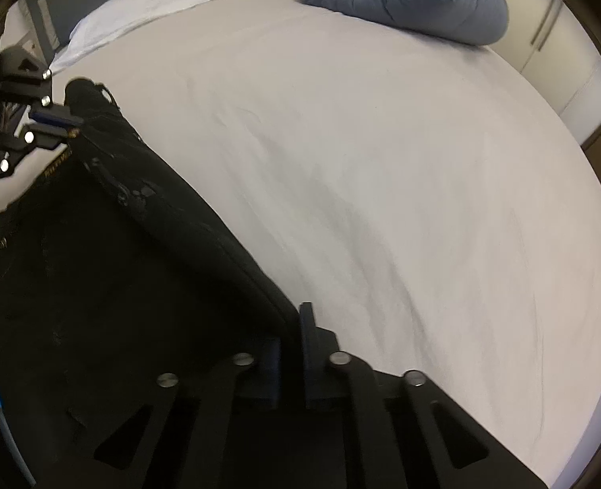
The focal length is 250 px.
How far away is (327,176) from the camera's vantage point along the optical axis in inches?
6.11

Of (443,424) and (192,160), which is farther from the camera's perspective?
(192,160)

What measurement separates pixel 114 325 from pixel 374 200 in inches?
6.98

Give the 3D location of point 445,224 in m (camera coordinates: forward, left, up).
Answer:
(0.151, -0.101, 0.015)

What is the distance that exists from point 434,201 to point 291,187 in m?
0.100

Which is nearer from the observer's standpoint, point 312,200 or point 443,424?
point 443,424

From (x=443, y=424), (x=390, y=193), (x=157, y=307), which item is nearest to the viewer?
(x=443, y=424)

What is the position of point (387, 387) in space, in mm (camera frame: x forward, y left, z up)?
(65, -28, -45)

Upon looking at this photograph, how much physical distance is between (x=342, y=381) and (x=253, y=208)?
11.5 cm

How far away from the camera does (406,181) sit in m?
0.157

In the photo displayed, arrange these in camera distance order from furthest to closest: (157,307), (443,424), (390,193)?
(390,193) > (157,307) > (443,424)

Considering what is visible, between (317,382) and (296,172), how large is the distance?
0.126m

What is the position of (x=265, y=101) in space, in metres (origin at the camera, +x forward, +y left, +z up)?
(0.179, 0.028, 0.119)

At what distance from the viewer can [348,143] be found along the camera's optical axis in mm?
164

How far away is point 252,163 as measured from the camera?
0.160 metres

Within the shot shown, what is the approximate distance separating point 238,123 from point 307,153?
63 millimetres

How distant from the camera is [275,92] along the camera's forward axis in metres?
0.184

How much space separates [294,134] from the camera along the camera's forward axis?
6.47 inches

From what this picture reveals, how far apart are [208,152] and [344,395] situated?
173 millimetres

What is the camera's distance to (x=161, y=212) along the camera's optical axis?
0.101m

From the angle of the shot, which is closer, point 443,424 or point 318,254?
point 443,424

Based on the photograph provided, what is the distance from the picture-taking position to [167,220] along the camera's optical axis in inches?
3.97

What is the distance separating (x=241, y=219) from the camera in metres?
0.150
